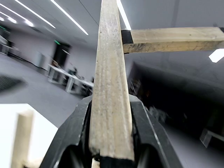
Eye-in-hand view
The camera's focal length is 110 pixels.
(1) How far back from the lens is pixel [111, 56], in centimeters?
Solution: About 8.7 centimeters
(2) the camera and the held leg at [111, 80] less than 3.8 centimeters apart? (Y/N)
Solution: N
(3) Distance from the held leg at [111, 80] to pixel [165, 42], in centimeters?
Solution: About 10.7 centimeters
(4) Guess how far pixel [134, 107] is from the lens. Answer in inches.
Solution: About 2.6 inches
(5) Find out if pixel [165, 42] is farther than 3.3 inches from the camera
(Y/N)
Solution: Y
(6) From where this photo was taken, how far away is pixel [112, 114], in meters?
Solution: About 0.063 meters
